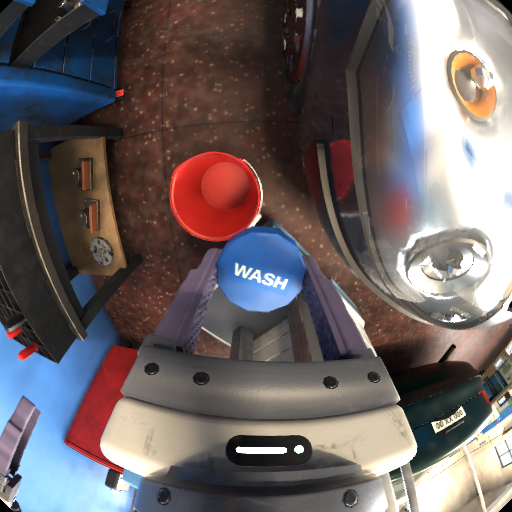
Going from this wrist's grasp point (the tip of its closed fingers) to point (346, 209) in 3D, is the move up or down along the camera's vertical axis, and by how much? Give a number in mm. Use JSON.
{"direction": "up", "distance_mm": 68}

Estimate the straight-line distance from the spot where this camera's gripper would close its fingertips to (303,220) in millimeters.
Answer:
785

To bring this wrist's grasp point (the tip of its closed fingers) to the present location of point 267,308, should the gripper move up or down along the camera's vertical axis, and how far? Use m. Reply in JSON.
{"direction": "down", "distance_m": 0.035}

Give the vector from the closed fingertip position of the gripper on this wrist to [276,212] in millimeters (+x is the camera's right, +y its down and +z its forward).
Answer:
(84, -190, 726)

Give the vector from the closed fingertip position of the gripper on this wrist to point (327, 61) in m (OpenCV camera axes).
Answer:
(0.086, -0.247, 0.007)

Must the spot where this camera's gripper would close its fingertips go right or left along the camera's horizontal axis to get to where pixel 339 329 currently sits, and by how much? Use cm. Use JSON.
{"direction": "right", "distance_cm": 3.4}

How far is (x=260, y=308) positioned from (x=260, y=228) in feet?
0.194

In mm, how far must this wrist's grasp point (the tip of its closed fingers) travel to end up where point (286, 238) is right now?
38

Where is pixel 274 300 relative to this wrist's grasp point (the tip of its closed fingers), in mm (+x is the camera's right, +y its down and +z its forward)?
(10, 28, -16)

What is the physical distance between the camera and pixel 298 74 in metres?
0.390

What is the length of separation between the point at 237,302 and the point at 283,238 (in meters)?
0.058

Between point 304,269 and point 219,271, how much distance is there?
5.8 cm

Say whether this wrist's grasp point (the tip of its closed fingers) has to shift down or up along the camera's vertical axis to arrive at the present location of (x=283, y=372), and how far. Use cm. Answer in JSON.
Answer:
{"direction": "down", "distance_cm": 3.0}

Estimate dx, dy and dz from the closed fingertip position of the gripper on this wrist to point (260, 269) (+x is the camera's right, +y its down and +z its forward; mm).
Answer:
(-1, 5, -27)

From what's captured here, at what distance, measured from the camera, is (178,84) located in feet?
2.083

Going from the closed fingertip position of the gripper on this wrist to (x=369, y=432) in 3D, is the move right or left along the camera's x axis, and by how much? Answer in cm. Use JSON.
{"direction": "right", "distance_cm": 2.5}

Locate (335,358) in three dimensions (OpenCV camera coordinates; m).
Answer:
(0.033, 0.043, 0.078)

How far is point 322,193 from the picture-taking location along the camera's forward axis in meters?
0.306

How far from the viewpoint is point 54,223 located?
738mm

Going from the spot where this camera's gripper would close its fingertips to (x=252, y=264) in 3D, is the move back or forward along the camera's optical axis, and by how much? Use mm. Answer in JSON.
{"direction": "back", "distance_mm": 28}
